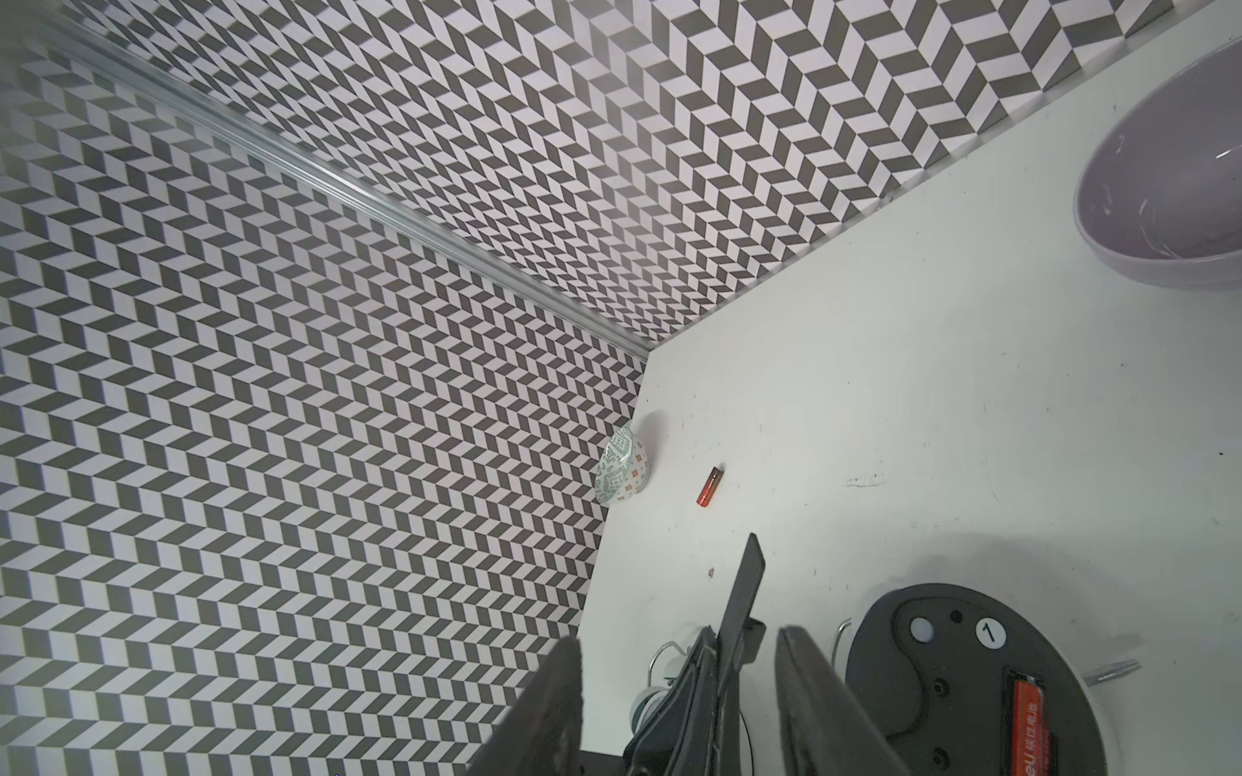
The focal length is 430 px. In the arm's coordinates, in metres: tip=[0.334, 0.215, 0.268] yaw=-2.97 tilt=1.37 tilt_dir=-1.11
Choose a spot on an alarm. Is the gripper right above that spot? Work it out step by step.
Alarm: at (967, 686)
Going straight down, the gripper lands at: (1042, 746)
Error right in the image ~ -0.020 m
Error up in the image ~ 0.025 m
Image right, in the arm's axes = (cos(yaw), sin(yaw)) = (cos(-2.97), sin(-2.97)) = (-0.985, -0.171)
Image up, in the arm's axes = (-sin(yaw), cos(yaw)) = (0.171, -0.985)
Move = error right * image right + error up * image up = -0.020 * (-0.985, -0.171) + 0.025 * (0.171, -0.985) = (0.024, -0.021) m
Goal = tip + move = (0.334, 0.215) + (0.024, -0.021) = (0.358, 0.194) m
Distance to move = sqrt(0.024**2 + (-0.021)**2) = 0.032 m
Lined up (within 0.02 m)? 0.032 >= 0.02, so no
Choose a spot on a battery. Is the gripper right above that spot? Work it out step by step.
Battery: at (709, 484)
Going straight down, the gripper lands at: (1042, 746)
Error right in the image ~ -0.219 m
Error up in the image ~ 0.256 m
Image right, in the arm's axes = (cos(yaw), sin(yaw)) = (cos(-2.97), sin(-2.97)) = (-0.985, -0.171)
Image up, in the arm's axes = (-sin(yaw), cos(yaw)) = (0.171, -0.985)
Move = error right * image right + error up * image up = -0.219 * (-0.985, -0.171) + 0.256 * (0.171, -0.985) = (0.259, -0.215) m
Goal = tip + move = (0.334, 0.215) + (0.259, -0.215) = (0.593, 0.000) m
Distance to move = sqrt(0.259**2 + (-0.215)**2) = 0.337 m
Lined up (within 0.02 m)? 0.337 >= 0.02, so no
